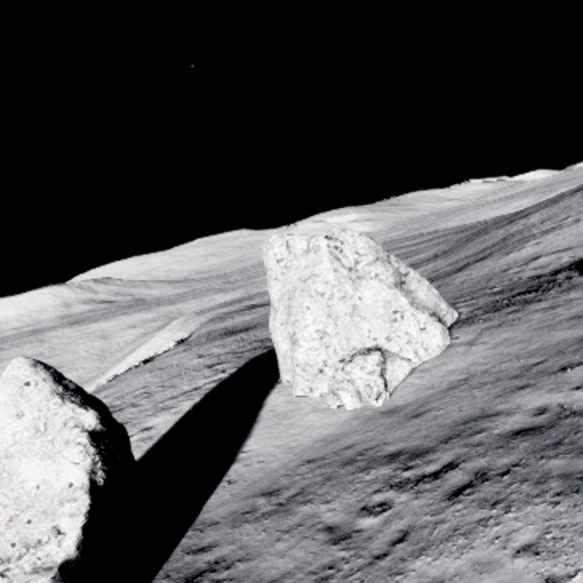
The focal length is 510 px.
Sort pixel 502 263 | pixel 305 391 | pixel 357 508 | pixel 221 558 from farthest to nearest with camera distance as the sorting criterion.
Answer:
pixel 502 263, pixel 305 391, pixel 221 558, pixel 357 508

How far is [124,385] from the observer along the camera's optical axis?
145 feet

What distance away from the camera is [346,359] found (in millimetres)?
16159

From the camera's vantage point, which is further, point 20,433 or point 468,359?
point 468,359

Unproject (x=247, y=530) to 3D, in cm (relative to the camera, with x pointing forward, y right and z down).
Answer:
(1198, -93, 545)

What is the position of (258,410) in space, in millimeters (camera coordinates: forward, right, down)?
(20889, -1202, 4778)

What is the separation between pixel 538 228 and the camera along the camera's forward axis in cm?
3842

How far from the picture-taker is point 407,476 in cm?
1055

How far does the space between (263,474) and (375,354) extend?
4766mm

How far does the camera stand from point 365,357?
15612 mm

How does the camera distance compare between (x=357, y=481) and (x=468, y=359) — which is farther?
(x=468, y=359)

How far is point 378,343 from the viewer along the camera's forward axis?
663 inches

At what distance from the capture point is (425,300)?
59.1 ft

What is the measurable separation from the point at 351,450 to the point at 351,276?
6.22 m

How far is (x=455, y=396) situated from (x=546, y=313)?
5.75 meters

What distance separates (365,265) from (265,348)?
19177 mm

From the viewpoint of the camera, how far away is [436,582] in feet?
23.8

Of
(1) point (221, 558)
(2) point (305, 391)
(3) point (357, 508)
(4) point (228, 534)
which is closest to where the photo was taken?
(3) point (357, 508)

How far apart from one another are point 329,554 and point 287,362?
10702mm

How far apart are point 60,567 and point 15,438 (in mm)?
3607

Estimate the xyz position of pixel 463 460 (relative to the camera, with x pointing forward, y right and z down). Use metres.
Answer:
(9.97, 3.46, 3.37)

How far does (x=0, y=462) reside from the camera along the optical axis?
12216mm

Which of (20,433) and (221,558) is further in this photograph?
(20,433)
